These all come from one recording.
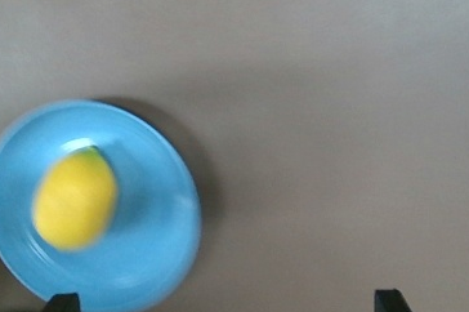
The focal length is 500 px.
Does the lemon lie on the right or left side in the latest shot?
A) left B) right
A

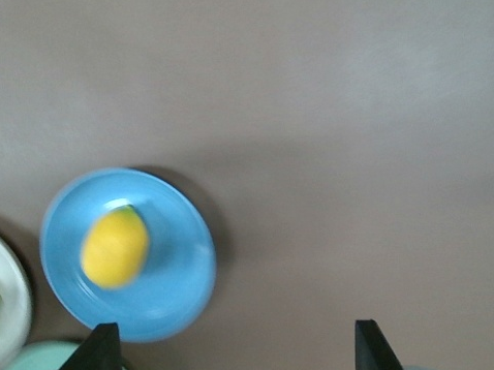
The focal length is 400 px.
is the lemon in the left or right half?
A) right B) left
B

